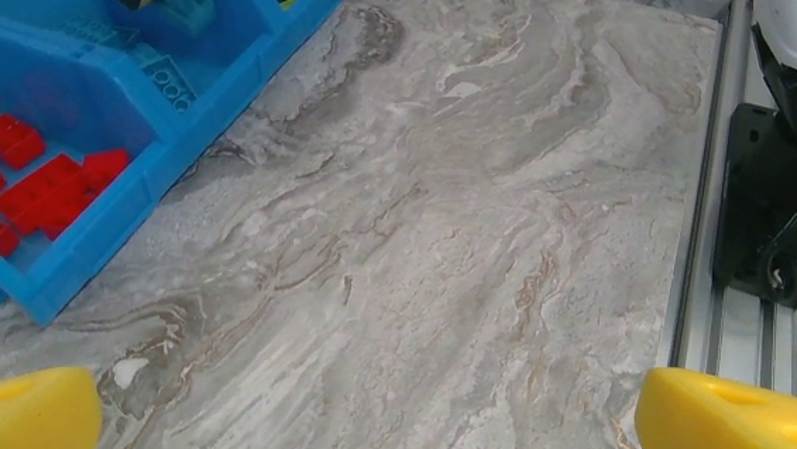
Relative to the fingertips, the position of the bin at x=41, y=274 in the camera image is higher.
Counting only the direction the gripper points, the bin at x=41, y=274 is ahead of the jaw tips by 205 millimetres.
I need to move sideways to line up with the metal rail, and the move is 238 millimetres to the right.
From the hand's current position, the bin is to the left.
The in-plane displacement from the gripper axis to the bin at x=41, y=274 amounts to 194 millimetres to the left and 116 millimetres down.
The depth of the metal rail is 382 millimetres.
